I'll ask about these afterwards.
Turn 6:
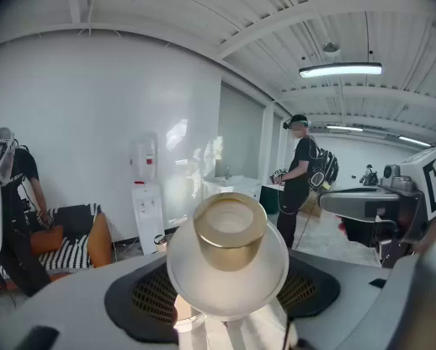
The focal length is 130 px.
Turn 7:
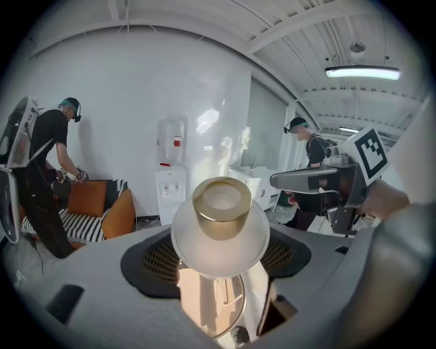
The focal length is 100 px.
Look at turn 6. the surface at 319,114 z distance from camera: 11.0 feet.
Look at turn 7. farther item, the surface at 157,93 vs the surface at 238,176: The surface at 238,176.
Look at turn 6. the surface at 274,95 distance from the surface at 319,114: 7.0 feet.
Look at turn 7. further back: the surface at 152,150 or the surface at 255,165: The surface at 255,165.
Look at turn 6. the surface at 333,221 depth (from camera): 7.0 feet.
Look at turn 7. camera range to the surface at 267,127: 6.7 feet.
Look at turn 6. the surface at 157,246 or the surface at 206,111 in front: The surface at 157,246.
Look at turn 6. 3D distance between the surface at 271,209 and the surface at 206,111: 7.5 feet.
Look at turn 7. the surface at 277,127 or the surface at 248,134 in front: The surface at 248,134.
